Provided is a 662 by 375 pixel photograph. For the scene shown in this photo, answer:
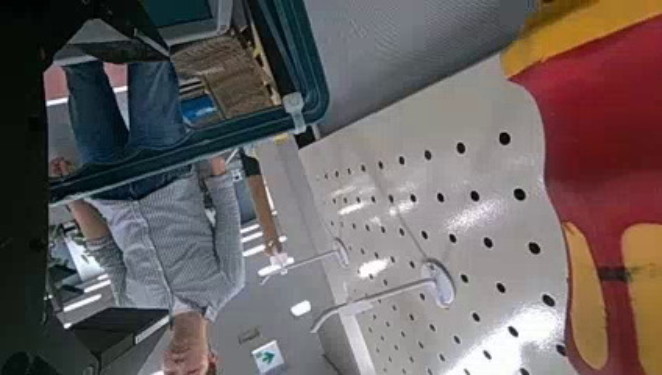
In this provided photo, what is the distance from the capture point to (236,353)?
2970 mm

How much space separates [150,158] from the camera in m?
0.13

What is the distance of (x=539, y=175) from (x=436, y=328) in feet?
0.57

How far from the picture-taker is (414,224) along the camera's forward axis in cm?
25.6

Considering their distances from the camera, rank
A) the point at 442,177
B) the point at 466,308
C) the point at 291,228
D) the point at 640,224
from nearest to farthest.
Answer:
1. the point at 640,224
2. the point at 442,177
3. the point at 466,308
4. the point at 291,228

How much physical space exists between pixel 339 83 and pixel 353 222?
0.473 ft

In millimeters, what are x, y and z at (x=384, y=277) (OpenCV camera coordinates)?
(51, 84, 332)

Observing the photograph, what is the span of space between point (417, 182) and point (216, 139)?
0.14 metres

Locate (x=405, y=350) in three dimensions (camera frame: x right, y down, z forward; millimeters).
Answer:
(75, 166, 352)

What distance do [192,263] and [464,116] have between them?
1.29 m

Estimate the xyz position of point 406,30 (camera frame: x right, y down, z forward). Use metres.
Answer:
(0.052, -0.114, 0.239)

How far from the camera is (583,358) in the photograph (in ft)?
0.20

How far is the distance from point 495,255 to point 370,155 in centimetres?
12.5

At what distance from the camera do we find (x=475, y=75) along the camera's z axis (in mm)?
168

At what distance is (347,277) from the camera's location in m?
0.42

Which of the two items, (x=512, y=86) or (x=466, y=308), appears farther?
(x=466, y=308)

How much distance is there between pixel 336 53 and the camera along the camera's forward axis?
33.3 cm

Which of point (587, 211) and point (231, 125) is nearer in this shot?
point (587, 211)

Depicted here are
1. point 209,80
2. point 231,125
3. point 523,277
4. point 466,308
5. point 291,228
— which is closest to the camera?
point 231,125

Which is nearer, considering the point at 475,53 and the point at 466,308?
the point at 475,53

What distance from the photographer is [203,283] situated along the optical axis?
128.4 centimetres

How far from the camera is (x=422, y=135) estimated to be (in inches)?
8.53

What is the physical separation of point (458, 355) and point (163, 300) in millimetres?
1268
